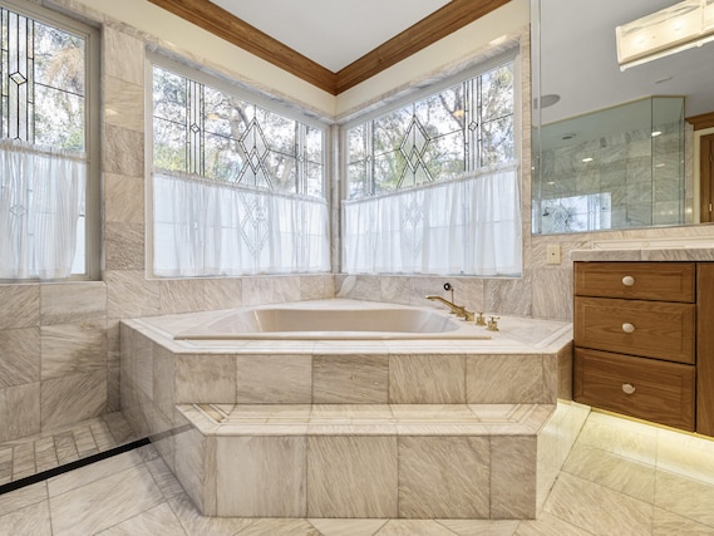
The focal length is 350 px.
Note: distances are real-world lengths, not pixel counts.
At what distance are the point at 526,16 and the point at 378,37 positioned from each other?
1.04 meters

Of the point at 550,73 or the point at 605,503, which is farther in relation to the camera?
the point at 550,73

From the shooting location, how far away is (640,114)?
1.84 m

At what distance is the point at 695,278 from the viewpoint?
1.29 metres

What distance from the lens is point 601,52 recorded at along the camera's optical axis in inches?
76.7

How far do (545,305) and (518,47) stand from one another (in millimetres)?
1617

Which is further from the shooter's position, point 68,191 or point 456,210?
point 456,210

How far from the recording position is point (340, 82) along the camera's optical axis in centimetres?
316

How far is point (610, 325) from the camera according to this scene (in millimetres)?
1488

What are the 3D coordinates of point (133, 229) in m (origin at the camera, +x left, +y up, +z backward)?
(1.37, 0.24, -2.04)

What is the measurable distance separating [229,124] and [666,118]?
8.66 feet

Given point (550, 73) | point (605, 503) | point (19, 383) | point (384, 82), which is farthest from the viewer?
point (384, 82)

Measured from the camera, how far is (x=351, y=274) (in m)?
3.17

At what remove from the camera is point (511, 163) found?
2.25 meters

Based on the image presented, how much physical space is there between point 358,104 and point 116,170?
1983 millimetres

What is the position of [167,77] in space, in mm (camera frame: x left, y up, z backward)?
(1283, 1286, -2271)

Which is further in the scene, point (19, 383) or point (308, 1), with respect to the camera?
point (308, 1)

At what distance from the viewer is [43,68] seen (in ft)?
5.85

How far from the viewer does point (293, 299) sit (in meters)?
2.92

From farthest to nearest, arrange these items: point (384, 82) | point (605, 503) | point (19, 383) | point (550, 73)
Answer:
point (384, 82)
point (550, 73)
point (19, 383)
point (605, 503)

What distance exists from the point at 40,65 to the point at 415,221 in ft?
8.11

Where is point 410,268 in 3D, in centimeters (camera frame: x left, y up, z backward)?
(-42, 0, -277)

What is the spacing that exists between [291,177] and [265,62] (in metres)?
0.90
